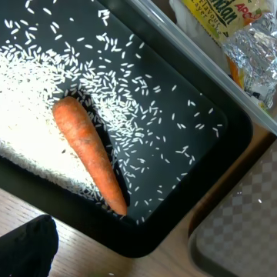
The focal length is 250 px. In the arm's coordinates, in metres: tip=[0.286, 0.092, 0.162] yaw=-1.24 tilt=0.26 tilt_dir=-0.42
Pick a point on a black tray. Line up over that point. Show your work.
Black tray: pixel (176, 100)
Going straight down, the gripper lands at: (139, 128)
Offset right in the image ≈ 0.037 m
Offset up in the image ≈ 0.028 m
Image right, in the arm's axes = (cos(yaw), sin(yaw)) = (cos(-1.24), sin(-1.24)) = (0.325, -0.946)
Image up, in the arm's axes = (-sin(yaw), cos(yaw)) = (0.946, 0.325)
Move = offset right × image right + offset up × image up = 0.037 × (0.325, -0.946) + 0.028 × (0.946, 0.325) = (0.039, -0.026) m
New position = tip + move = (0.286, 0.092) + (0.039, -0.026) = (0.325, 0.066) m
Length of the move = √(0.039² + (-0.026)²) = 0.047 m
Lined up before moving (within 0.02 m)? 0.047 ≥ 0.02, so no
